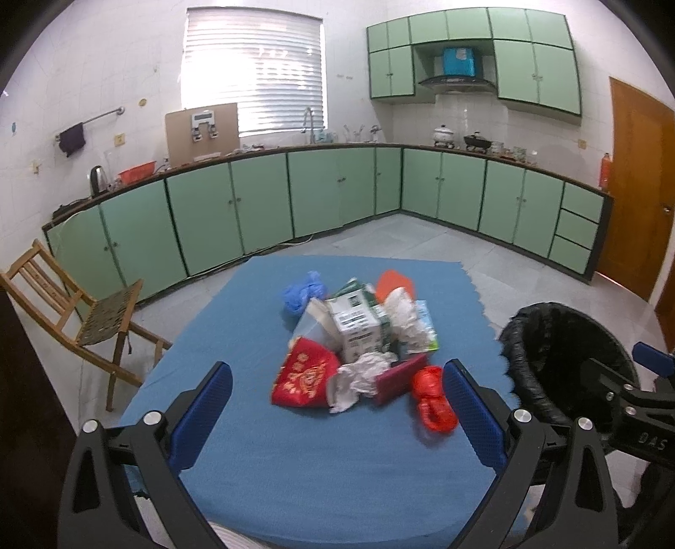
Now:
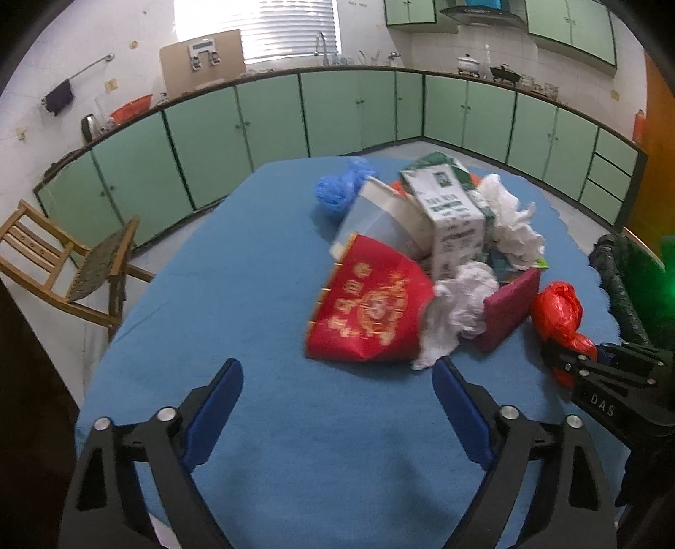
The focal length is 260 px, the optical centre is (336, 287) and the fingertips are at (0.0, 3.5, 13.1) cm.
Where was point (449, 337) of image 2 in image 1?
[352, 396]
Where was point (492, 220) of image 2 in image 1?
[387, 324]
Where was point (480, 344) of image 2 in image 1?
[375, 401]
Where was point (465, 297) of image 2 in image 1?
[360, 373]
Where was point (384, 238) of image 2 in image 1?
[317, 339]
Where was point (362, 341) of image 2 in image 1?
[300, 396]
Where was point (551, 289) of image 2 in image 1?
[424, 370]
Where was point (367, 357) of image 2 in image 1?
[302, 404]
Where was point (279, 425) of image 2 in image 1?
[252, 438]
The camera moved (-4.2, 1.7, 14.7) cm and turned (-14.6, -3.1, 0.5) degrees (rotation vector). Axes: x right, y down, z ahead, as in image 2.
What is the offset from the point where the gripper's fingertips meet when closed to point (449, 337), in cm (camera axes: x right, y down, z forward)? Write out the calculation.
Match in image 1: (352, 396)
Lens distortion: too large to triangulate
Depth by eye ≈ 16.3 cm
Right of the camera ≈ 7.7 cm
Down from the camera ≈ 3.4 cm
Offset = (right, down, depth) - fingertips = (7.7, 3.4, 16.3) - (0.0, 3.5, 13.1) = (7.7, -0.1, 3.2) cm
Would the fingertips close on that exact spot? no
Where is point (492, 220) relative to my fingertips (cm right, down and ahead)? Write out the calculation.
Match in image 1: (387, 324)
Lens distortion: too large to triangulate
Depth by eye ≈ 17.7 cm
Right of the camera ≈ 12.5 cm
Down from the camera ≈ -5.4 cm
Offset = (right, down, depth) - fingertips = (12.5, -5.4, 17.7) - (0.0, 3.5, 13.1) = (12.5, -8.9, 4.6) cm
Would the fingertips close on that exact spot? no
